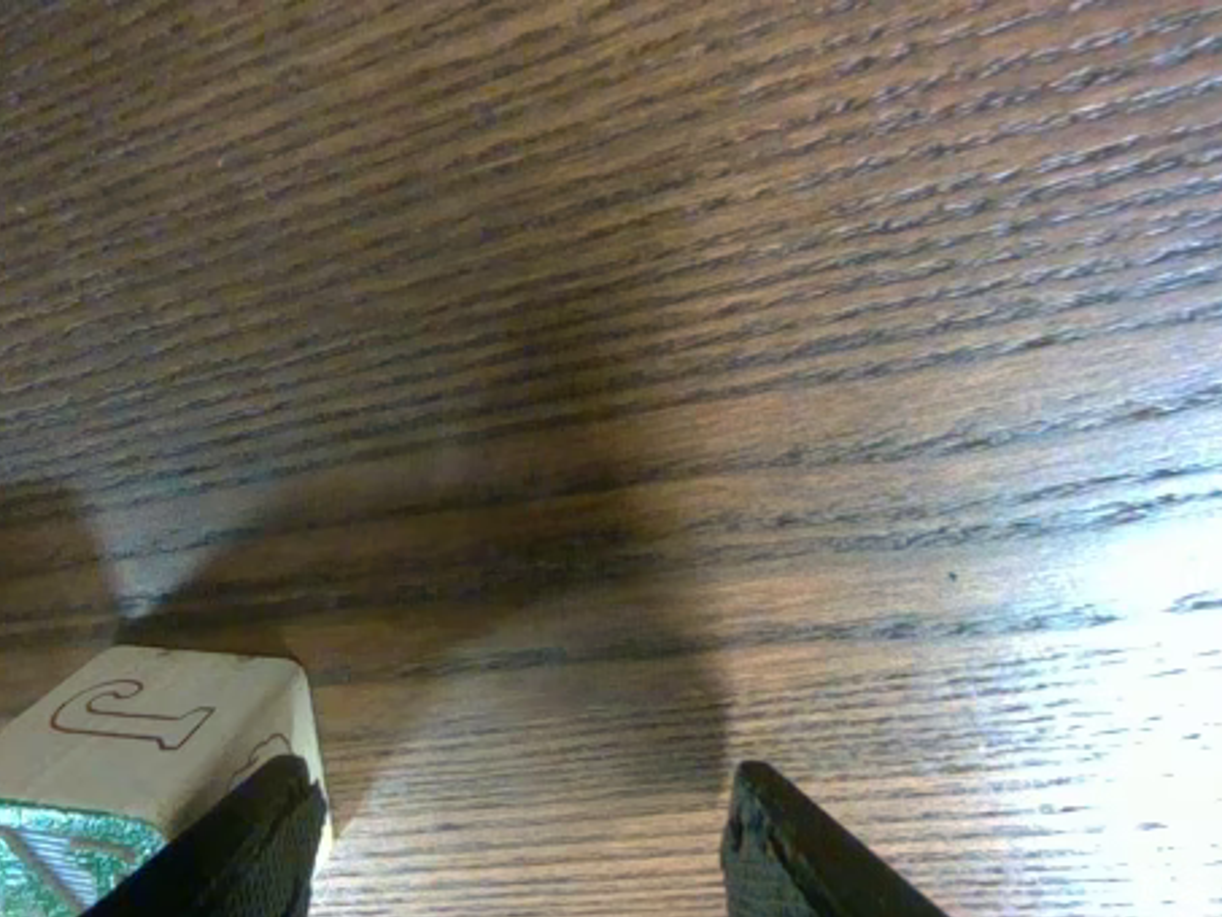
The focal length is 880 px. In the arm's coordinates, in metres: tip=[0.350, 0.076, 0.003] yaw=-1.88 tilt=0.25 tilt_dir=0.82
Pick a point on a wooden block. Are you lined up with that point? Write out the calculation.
Wooden block: pixel (160, 726)
Going straight down, the gripper lands at: (539, 735)
Error right in the image: about -0.041 m
Error up in the image: about 0.006 m
Image right, in the arm's axes = (cos(yaw), sin(yaw)) = (cos(-1.88), sin(-1.88)) = (-0.304, -0.953)
Image up, in the arm's axes = (-sin(yaw), cos(yaw)) = (0.953, -0.304)
Move = error right * image right + error up * image up = -0.041 * (-0.304, -0.953) + 0.006 * (0.953, -0.304) = (0.018, 0.037) m
Target = tip + move = (0.350, 0.076) + (0.018, 0.037) = (0.368, 0.113) m
Distance to move = sqrt(0.018^2 + 0.037^2) = 0.041 m
Lined up (within 0.02 m)? 0.041 >= 0.02, so no
